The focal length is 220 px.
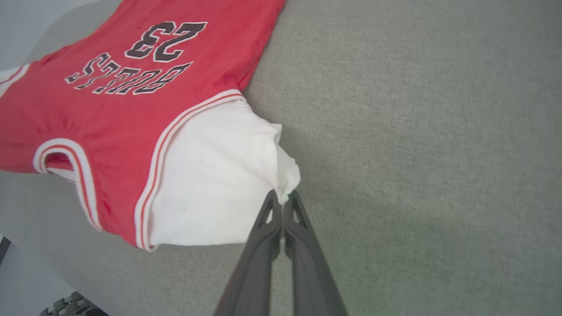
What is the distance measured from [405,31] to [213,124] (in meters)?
0.216

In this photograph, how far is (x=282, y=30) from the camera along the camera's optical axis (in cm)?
25.4

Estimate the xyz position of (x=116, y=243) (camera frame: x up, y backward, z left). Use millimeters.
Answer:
(-93, -228, 179)

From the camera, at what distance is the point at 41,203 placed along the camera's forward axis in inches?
11.04

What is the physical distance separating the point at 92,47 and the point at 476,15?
50.5 cm

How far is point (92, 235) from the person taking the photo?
23.9cm

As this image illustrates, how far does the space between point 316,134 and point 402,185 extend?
3.27 inches

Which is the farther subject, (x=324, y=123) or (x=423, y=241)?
(x=324, y=123)

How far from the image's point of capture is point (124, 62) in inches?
11.09

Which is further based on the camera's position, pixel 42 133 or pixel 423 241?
pixel 42 133

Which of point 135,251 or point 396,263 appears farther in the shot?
point 135,251

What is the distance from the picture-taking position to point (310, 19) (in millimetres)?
253

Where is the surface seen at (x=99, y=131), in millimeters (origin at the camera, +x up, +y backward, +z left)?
(27, -219, 189)

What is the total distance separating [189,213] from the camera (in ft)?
0.524

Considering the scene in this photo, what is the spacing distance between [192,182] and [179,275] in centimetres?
10.4

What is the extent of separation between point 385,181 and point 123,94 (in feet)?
0.944

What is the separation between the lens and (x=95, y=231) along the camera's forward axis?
0.785ft

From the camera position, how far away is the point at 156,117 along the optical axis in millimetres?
207

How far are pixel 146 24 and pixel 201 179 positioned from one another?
0.992 feet

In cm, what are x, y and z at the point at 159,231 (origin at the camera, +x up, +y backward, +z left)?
(-5.7, -16.4, 9.3)

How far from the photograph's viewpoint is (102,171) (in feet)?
0.647
